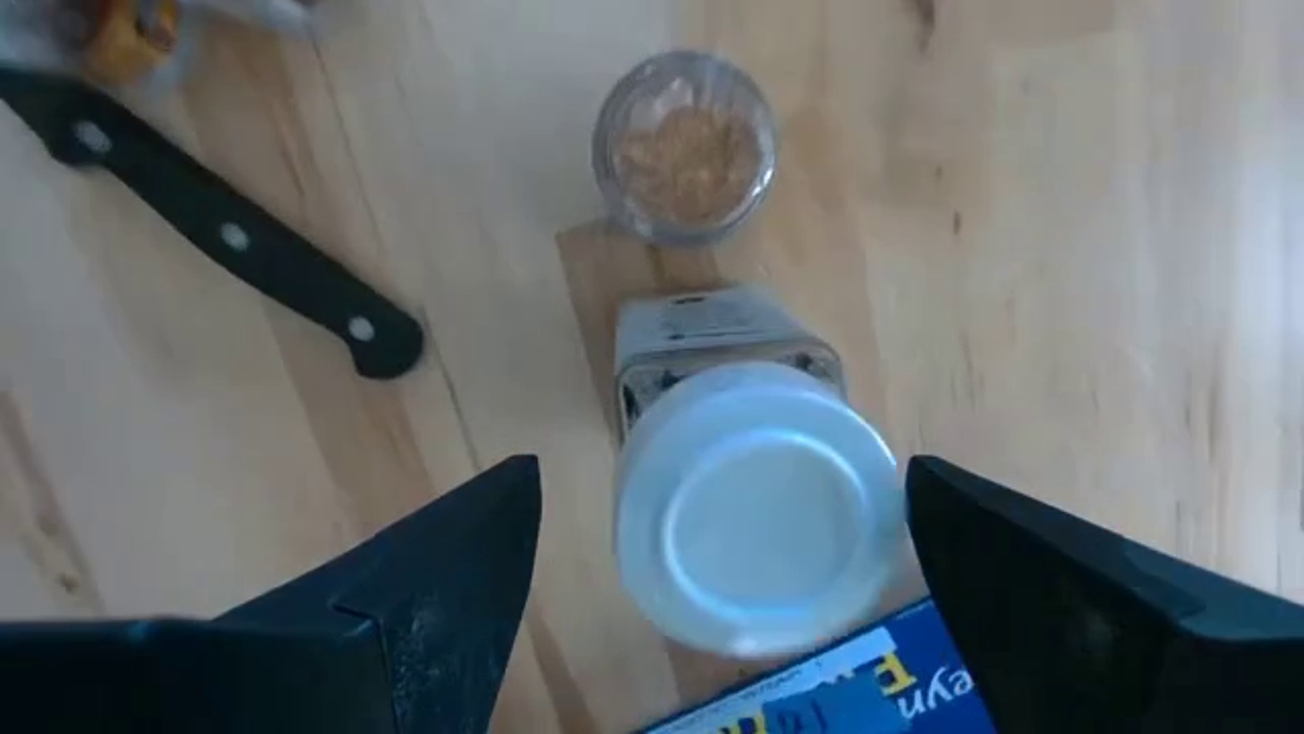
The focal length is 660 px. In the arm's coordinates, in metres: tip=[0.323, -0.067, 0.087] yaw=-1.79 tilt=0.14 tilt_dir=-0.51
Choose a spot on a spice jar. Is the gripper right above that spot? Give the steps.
Spice jar: at (685, 121)
Spot straight below the gripper: (727, 481)
Error right in the picture ≈ -0.005 m
Error up in the picture ≈ 0.061 m
Picture right, in the arm's axes = (cos(yaw), sin(yaw)) = (cos(-1.79), sin(-1.79)) = (-0.217, -0.976)
Picture up, in the arm's axes = (-sin(yaw), cos(yaw)) = (0.976, -0.217)
Move = error right * picture right + error up * picture up = -0.005 * (-0.217, -0.976) + 0.061 * (0.976, -0.217) = (0.061, -0.008) m
Target = tip + move = (0.323, -0.067) + (0.061, -0.008) = (0.384, -0.075) m
Length of the move = sqrt(0.061^2 + (-0.008)^2) = 0.062 m
Lined up (within 0.02 m)? 0.062 >= 0.02, so no
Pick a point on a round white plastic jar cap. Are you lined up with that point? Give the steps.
Round white plastic jar cap: at (758, 500)
Spot straight below the gripper: (727, 481)
Error right in the picture ≈ 0.002 m
Error up in the picture ≈ 0.003 m
Picture right, in the arm's axes = (cos(yaw), sin(yaw)) = (cos(-1.79), sin(-1.79)) = (-0.217, -0.976)
Picture up, in the arm's axes = (-sin(yaw), cos(yaw)) = (0.976, -0.217)
Move = error right * picture right + error up * picture up = 0.002 * (-0.217, -0.976) + 0.003 * (0.976, -0.217) = (0.002, -0.003) m
Target = tip + move = (0.323, -0.067) + (0.002, -0.003) = (0.325, -0.070) m
Length of the move = sqrt(0.002^2 + (-0.003)^2) = 0.004 m
Lined up (within 0.02 m)? 0.004 < 0.02, so yes
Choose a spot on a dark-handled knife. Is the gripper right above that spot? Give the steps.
Dark-handled knife: at (92, 133)
Spot straight below the gripper: (727, 481)
Error right in the picture ≈ -0.152 m
Error up in the picture ≈ 0.063 m
Picture right, in the arm's axes = (cos(yaw), sin(yaw)) = (cos(-1.79), sin(-1.79)) = (-0.217, -0.976)
Picture up, in the arm's axes = (-sin(yaw), cos(yaw)) = (0.976, -0.217)
Move = error right * picture right + error up * picture up = -0.152 * (-0.217, -0.976) + 0.063 * (0.976, -0.217) = (0.094, 0.135) m
Target = tip + move = (0.323, -0.067) + (0.094, 0.135) = (0.417, 0.068) m
Length of the move = sqrt(0.094^2 + 0.135^2) = 0.165 m
Lined up (within 0.02 m)? 0.165 >= 0.02, so no
